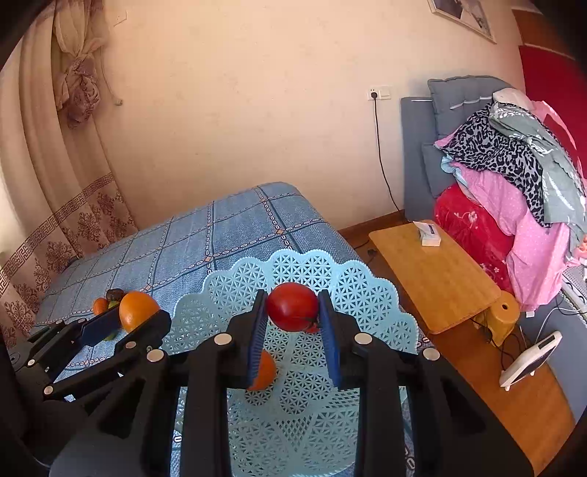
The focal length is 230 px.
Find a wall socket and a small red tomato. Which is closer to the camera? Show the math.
Wall socket: at (384, 91), depth ≈ 103.9 cm
Small red tomato: at (292, 305), depth ≈ 10.8 cm
Depths: 10.8 < 103.9
Closer to the camera: small red tomato
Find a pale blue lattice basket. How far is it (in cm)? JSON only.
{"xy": [298, 426], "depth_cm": 13.3}
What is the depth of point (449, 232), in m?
1.031
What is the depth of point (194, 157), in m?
1.029
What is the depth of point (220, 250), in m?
0.359
